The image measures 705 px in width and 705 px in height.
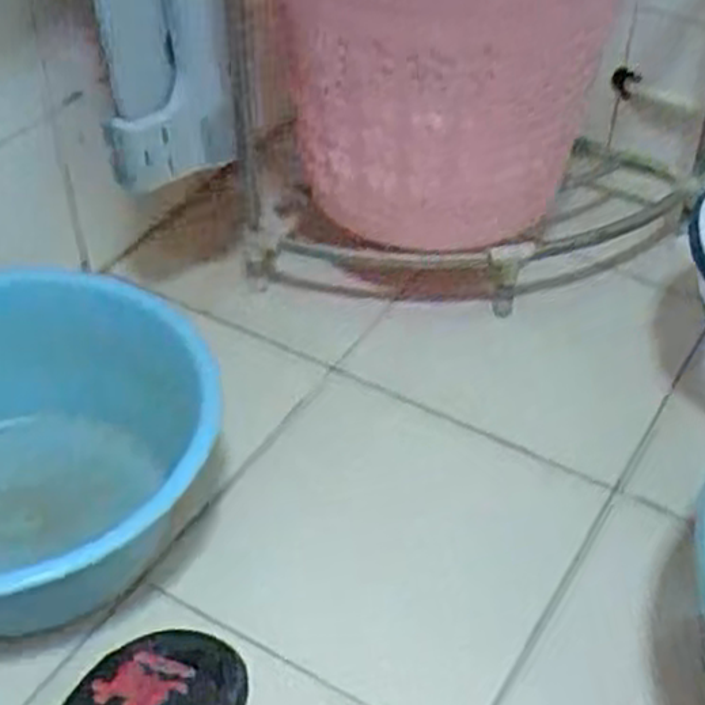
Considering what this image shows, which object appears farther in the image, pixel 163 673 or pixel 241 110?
pixel 241 110

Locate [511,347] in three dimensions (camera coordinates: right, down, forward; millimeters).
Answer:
(169, -5, 1126)

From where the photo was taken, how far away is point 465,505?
0.90 meters

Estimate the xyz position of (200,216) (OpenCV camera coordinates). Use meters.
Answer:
(-0.178, -0.158, 1.251)

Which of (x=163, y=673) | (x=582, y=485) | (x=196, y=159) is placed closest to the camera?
(x=163, y=673)

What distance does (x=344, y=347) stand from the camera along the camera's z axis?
113.3 centimetres

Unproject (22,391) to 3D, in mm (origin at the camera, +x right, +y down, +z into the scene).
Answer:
(-306, 37, 984)

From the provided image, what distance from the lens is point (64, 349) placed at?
966 mm

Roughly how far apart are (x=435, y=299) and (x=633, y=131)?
314 millimetres

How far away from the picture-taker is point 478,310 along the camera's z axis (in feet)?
3.62

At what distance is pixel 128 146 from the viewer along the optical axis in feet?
3.51

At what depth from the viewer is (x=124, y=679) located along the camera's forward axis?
28.22 inches

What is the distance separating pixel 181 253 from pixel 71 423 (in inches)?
15.30

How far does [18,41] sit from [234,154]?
225 millimetres

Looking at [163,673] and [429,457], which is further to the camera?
[429,457]

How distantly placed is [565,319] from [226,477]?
0.40 m

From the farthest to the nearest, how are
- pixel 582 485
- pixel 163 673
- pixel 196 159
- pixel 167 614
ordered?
pixel 196 159
pixel 582 485
pixel 167 614
pixel 163 673

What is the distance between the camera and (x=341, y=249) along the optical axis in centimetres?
107.0

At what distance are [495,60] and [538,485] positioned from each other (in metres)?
0.40

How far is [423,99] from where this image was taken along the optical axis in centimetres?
98.6

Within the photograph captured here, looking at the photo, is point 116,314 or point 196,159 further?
point 196,159

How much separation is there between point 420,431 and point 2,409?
388mm

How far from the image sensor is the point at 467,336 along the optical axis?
3.669 ft
